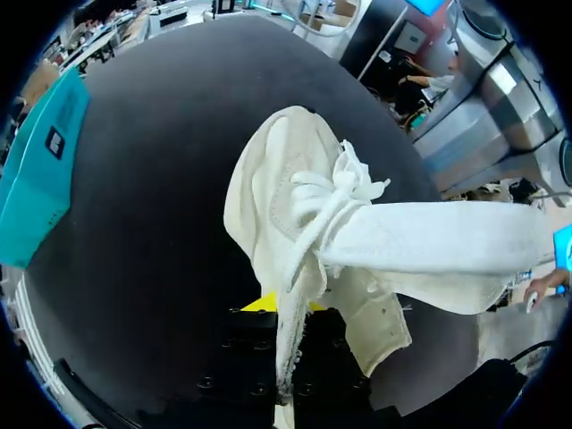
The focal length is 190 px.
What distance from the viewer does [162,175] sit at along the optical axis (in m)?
0.204

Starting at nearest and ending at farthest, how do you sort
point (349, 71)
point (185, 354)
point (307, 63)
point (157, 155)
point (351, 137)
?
point (185, 354) < point (157, 155) < point (351, 137) < point (307, 63) < point (349, 71)

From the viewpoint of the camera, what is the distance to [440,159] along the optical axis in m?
0.461

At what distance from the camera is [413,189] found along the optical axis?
283 millimetres

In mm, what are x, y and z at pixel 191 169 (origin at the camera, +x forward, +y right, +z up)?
(214, -117, 63)

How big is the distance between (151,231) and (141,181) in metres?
0.072

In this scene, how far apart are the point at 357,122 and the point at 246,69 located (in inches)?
9.61

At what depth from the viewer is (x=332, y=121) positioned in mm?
281

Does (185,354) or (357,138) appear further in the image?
(357,138)

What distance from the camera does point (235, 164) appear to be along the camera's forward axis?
0.227 m

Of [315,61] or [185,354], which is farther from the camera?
[315,61]

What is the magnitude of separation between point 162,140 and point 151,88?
0.172 meters

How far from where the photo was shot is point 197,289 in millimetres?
180

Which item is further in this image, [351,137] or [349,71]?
[349,71]

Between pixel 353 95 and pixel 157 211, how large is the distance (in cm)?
41.4

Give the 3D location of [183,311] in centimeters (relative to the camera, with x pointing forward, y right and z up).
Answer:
(17.0, -11.1, -10.2)

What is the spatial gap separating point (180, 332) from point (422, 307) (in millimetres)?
353

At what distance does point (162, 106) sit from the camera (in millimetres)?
231

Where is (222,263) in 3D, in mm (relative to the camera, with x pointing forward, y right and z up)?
(194, -67, -48)

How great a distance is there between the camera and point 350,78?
344mm

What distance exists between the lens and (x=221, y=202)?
0.693ft

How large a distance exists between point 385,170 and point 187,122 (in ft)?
1.066

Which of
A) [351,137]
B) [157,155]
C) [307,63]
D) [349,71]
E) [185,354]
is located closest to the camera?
[185,354]
